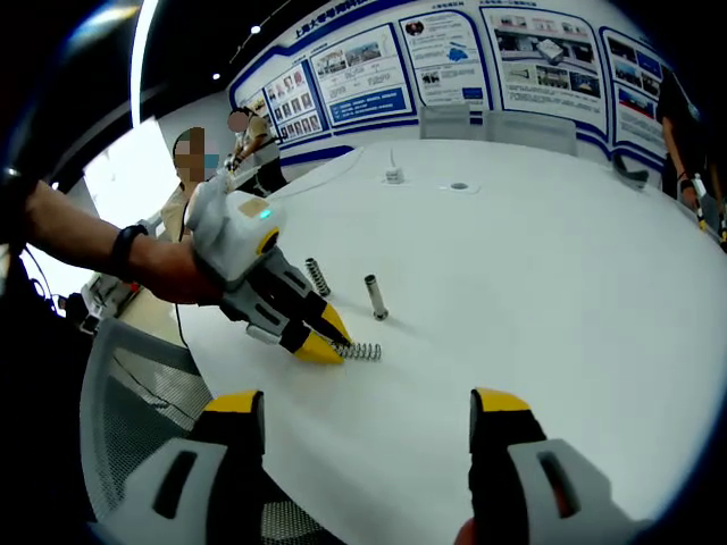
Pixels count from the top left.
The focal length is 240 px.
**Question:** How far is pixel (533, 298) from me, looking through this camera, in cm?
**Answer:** 23.1 cm

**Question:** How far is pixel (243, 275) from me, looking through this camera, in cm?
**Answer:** 18.7 cm

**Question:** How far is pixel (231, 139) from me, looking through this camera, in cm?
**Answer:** 354.2 cm

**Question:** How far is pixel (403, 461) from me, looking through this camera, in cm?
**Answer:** 15.1 cm

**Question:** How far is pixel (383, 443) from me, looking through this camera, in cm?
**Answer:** 16.7 cm

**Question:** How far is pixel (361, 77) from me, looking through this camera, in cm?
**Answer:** 183.5 cm

